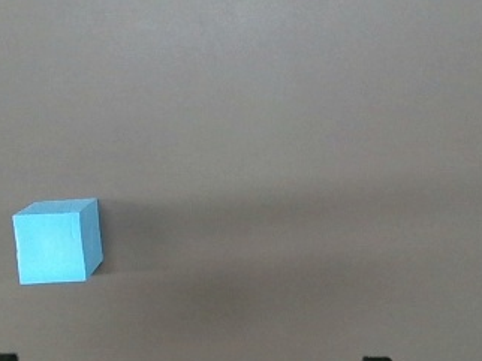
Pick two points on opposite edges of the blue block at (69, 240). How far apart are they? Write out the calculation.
Actual size ~ 7.1 cm
Edges: (17, 244), (99, 238)
Size in the image = sqrt((99 - 17)**2 + (244 - 238)**2) = 82 px
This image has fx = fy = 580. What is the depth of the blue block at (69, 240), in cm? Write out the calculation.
Depth = focal length * actual size / size in the image = 580 * 7.1 / 82 = 50.2 cm
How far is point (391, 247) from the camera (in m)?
0.549
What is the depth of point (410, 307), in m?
0.558
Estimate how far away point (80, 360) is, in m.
0.576
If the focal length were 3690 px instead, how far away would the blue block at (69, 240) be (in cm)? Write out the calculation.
Depth = focal length * actual size / size in the image = 3690 * 7.1 / 82 = 319.5 cm
